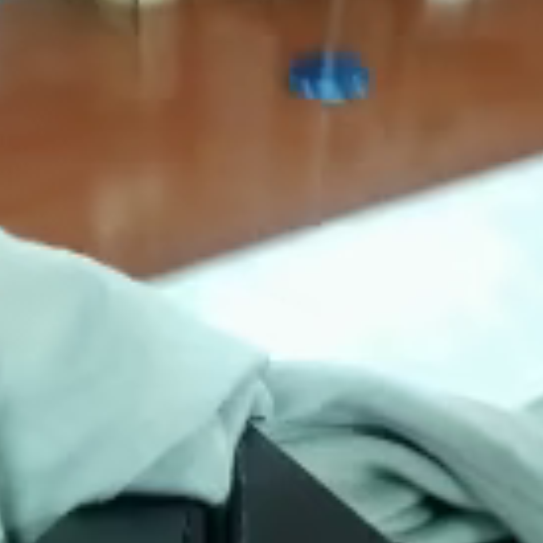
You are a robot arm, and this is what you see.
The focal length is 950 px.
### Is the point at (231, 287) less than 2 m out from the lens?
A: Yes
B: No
A

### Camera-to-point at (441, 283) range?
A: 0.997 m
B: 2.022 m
A

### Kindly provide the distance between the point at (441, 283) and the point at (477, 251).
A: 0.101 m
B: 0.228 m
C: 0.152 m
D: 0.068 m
D

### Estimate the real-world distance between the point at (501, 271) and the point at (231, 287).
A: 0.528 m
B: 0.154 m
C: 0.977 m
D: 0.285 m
D

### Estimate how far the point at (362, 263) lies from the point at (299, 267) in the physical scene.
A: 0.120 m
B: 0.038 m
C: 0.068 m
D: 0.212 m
C

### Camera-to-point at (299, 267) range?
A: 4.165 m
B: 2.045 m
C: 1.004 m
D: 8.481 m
C

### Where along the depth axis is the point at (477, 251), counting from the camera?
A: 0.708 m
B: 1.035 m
B

